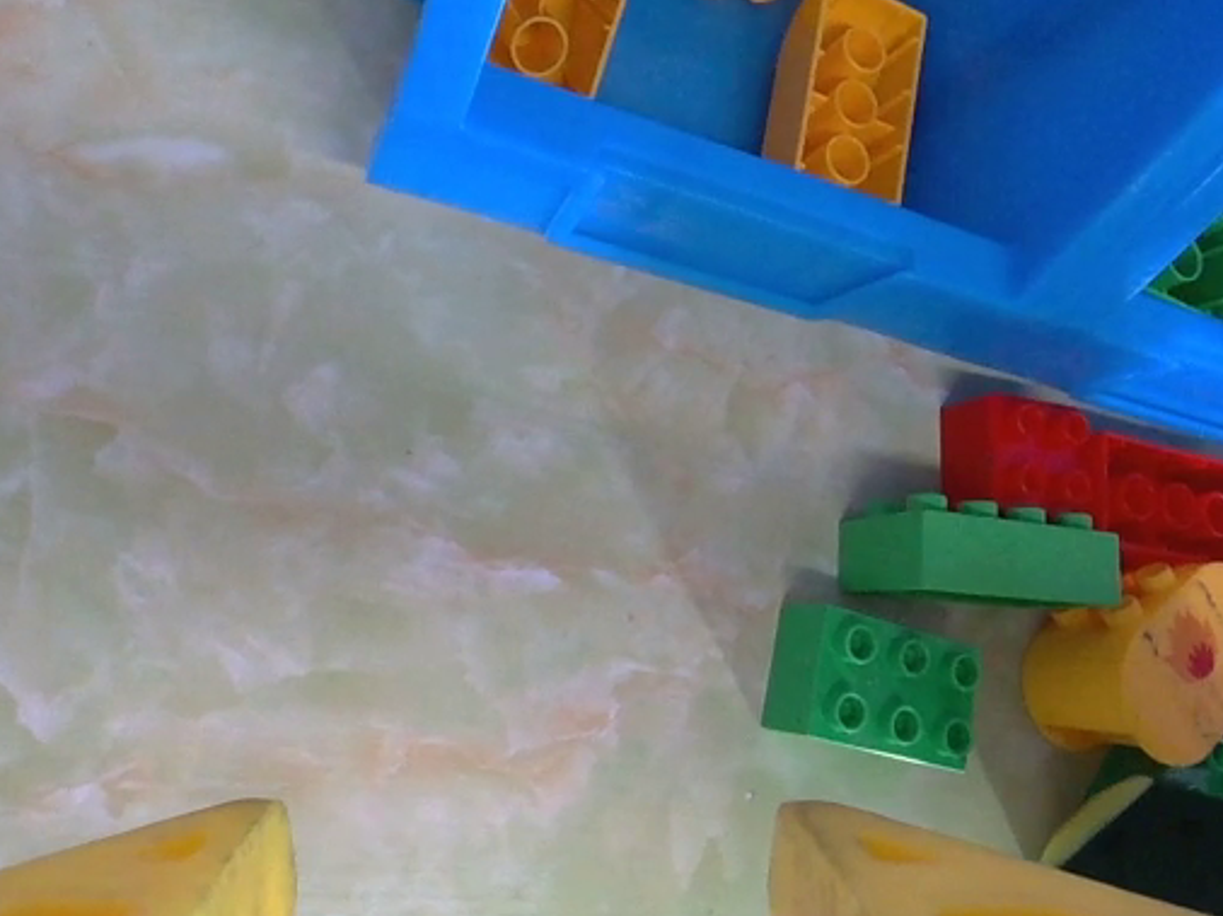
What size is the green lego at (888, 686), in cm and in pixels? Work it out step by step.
True size ~ 5.1 cm
Endpoints: (772, 660), (973, 706)
Apparent size = sqrt((973 - 772)**2 + (706 - 660)**2) = 206 px
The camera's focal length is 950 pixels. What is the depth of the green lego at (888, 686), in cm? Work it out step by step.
Distance from the camera = focal length * true size / apparent size = 950 * 5.1 / 206 = 23.5 cm
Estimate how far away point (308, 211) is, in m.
0.216
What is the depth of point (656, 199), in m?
0.188
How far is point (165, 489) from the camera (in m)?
0.199
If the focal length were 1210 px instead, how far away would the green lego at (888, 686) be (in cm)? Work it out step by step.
Distance from the camera = focal length * true size / apparent size = 1210 * 5.1 / 206 = 30.0 cm
